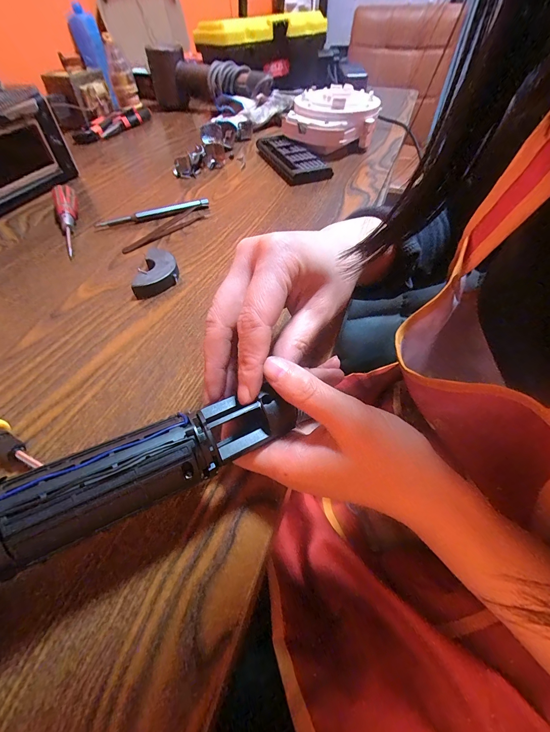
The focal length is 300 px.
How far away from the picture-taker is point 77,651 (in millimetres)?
134

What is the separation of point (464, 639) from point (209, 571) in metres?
0.241

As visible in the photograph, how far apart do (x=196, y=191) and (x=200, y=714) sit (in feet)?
1.655

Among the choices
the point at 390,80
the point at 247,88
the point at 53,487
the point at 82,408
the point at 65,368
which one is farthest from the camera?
the point at 390,80

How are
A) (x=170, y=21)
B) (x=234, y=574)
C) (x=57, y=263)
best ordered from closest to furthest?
(x=234, y=574), (x=57, y=263), (x=170, y=21)

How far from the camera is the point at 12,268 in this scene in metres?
0.319

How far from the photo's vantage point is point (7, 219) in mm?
377

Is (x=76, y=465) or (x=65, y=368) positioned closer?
(x=76, y=465)

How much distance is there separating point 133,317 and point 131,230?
0.157 m

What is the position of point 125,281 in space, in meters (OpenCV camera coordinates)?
(-0.150, -0.084, 0.304)

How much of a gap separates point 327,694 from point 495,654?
0.490 ft

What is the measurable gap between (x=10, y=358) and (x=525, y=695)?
0.470 m

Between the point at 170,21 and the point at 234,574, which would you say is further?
the point at 170,21

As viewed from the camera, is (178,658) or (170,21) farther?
(170,21)

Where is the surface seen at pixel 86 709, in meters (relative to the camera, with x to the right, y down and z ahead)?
(-0.077, 0.140, 0.123)

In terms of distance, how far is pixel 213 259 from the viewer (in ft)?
1.061

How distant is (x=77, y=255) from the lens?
330 millimetres

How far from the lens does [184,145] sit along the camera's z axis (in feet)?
1.857

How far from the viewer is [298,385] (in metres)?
0.141

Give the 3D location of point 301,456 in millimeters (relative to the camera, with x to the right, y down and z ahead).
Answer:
(13, 43, 146)

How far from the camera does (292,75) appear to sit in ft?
2.341

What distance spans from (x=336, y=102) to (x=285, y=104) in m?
0.185

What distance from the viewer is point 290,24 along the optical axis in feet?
2.091
